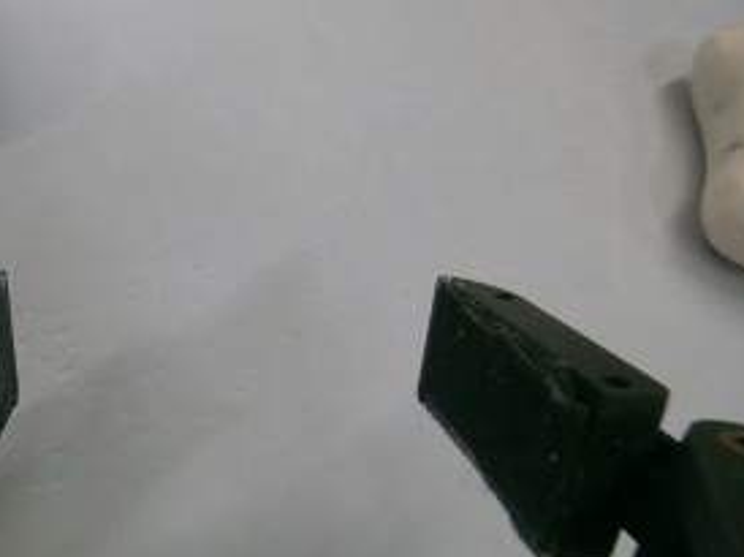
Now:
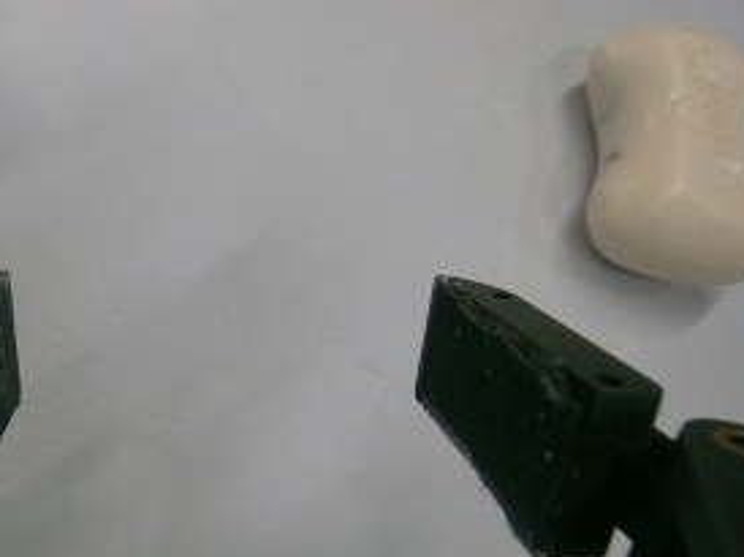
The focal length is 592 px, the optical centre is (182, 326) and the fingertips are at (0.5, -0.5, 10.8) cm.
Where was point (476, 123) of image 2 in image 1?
[574, 107]
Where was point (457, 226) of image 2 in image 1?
[560, 211]
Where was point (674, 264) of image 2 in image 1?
out of view
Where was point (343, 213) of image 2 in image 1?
[438, 187]
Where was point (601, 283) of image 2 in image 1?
[714, 281]
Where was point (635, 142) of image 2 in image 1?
out of view
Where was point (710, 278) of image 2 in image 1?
out of view
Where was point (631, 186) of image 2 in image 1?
out of view
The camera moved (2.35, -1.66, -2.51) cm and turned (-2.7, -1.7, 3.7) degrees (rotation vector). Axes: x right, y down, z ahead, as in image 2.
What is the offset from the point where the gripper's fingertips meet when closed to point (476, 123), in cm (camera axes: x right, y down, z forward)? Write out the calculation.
Match in image 1: (574, 107)
Lens distortion: small
With the camera's turn undone = (574, 107) rotated by (2.7, 1.7, -3.7) degrees = (591, 43)
Disparity in x = 591 - 476 = 115 px
Pixels from centre = 591 - 182 = 409 px
Depth = (focal length · move right - pixels from centre · move ahead) / disparity = (592 · 2.35 - 409 · (-2.51)) / 115 = (1391.2 - (-1026.59)) / 115 = 2417.79 / 115 = 21.0 cm
Right of the camera = (x - centre x) · depth / focal length = (476 - 182) · 21.0 / 592 = 10.4 cm
Down from the camera = (y - centre y) · depth / focal length = (123 - 326) · 21.0 / 592 = -7.2 cm
Offset = (right, down, depth) - fingertips = (10.4, -7.2, 21.0) - (0.5, -0.5, 10.8) = (9.9, -6.7, 10.2) cm
Between the fingers? no
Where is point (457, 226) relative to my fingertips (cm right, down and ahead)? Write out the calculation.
Match in image 1: (560, 211)
Lens distortion: small
With the camera's turn undone = (560, 211) rotated by (2.7, 1.7, -3.7) degrees = (580, 154)
Disparity in x = 580 - 457 = 123 px
Pixels from centre = 580 - 182 = 398 px
Depth = (focal length · move right - pixels from centre · move ahead) / disparity = (592 · 2.35 - 398 · (-2.51)) / 123 = (1391.2 - (-998.98)) / 123 = 2390.18 / 123 = 19.4 cm
Right of the camera = (x - centre x) · depth / focal length = (457 - 182) · 19.4 / 592 = 9.0 cm
Down from the camera = (y - centre y) · depth / focal length = (226 - 326) · 19.4 / 592 = -3.3 cm
Offset = (right, down, depth) - fingertips = (9.0, -3.3, 19.4) - (0.5, -0.5, 10.8) = (8.5, -2.8, 8.6) cm
Between the fingers? no
